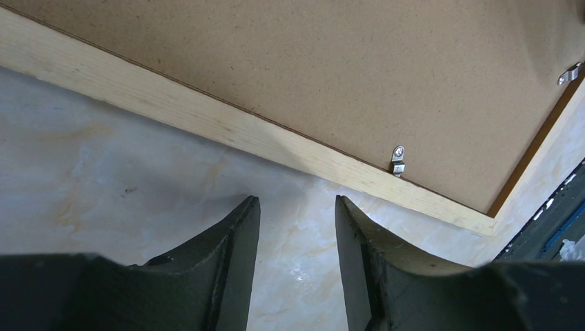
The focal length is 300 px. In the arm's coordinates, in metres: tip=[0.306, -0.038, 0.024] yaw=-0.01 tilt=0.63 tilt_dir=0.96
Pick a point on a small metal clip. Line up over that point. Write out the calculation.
Small metal clip: pixel (397, 165)
Going straight down, the gripper lands at: (288, 194)
Gap right in the image ≈ 0.063 m
Gap up in the image ≈ 0.011 m
Image right, in the arm's axes = (cos(yaw), sin(yaw)) = (cos(-0.01), sin(-0.01)) = (1.000, -0.010)
Image up, in the arm's axes = (-sin(yaw), cos(yaw)) = (0.010, 1.000)
Move = gap right · image right + gap up · image up = 0.063 · (1.000, -0.010) + 0.011 · (0.010, 1.000) = (0.063, 0.010) m
Target = tip + move = (0.306, -0.038) + (0.063, 0.010) = (0.369, -0.028) m
Length of the move = √(0.063² + 0.010²) = 0.064 m
Lined up to begin with (within 0.02 m)? 0.064 ≥ 0.02, so no
